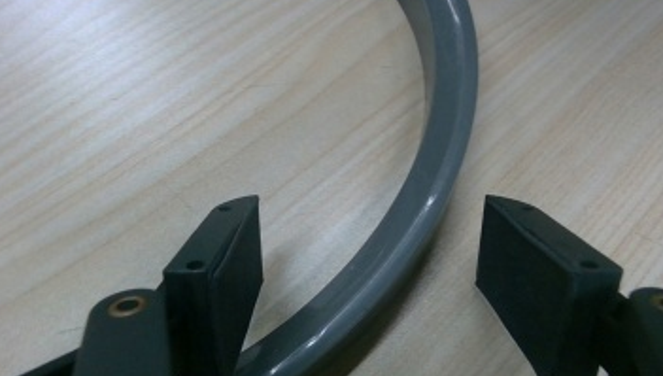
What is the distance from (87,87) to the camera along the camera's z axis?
14.8 centimetres

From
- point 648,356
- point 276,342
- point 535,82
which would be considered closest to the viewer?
point 648,356

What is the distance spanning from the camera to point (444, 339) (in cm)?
10.6

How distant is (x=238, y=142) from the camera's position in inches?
5.34

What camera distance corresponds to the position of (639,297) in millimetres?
62

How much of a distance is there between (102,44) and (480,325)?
16.4cm

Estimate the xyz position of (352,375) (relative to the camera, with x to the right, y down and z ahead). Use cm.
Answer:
(0.5, 4.8, 10.3)

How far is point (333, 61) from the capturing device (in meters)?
0.150

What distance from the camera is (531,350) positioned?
0.076 m

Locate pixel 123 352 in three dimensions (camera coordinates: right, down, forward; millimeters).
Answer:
(-29, 23, 56)

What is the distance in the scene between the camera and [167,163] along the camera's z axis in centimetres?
13.3

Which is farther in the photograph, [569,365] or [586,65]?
[586,65]

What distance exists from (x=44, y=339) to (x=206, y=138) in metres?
0.072

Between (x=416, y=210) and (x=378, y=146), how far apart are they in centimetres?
3.6

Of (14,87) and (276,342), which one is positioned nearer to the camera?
(276,342)

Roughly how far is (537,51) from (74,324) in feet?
0.572

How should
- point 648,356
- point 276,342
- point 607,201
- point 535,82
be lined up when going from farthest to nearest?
1. point 535,82
2. point 607,201
3. point 276,342
4. point 648,356

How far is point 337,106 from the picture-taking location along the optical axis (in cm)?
14.1

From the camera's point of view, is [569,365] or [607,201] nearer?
[569,365]

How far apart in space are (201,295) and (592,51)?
0.524 ft

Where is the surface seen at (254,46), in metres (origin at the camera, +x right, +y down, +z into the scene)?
(-0.029, -0.053, 0.155)

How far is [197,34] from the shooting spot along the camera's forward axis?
0.520 feet

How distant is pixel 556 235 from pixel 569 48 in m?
0.108
